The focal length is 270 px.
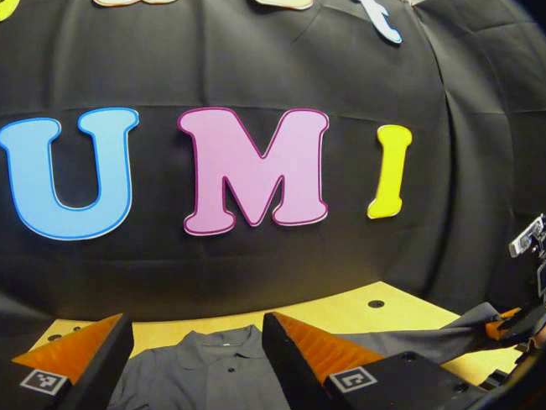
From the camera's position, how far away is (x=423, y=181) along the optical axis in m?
0.805

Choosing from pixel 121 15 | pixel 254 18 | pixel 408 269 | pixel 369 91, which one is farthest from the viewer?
pixel 408 269

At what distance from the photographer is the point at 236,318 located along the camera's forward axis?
698 mm

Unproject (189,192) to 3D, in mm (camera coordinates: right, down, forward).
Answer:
(-177, -29, 548)

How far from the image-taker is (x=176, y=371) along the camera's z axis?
17.45 inches

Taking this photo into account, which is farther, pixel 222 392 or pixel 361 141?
pixel 361 141

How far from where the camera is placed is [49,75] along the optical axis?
0.359m

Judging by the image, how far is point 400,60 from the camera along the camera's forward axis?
675 mm

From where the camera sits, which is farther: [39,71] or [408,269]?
[408,269]

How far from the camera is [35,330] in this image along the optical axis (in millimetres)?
478

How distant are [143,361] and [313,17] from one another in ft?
3.446

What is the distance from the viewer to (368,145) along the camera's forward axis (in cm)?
68.4

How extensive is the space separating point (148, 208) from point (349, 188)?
19.68 inches

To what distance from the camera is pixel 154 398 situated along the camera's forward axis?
33.8cm

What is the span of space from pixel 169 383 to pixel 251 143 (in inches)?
23.65

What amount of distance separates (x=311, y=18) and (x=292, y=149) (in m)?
0.426

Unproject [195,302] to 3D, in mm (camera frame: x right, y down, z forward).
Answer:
(-189, 293, 646)

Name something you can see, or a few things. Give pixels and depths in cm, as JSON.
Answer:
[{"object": "desk", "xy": [356, 313], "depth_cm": 69.8}]
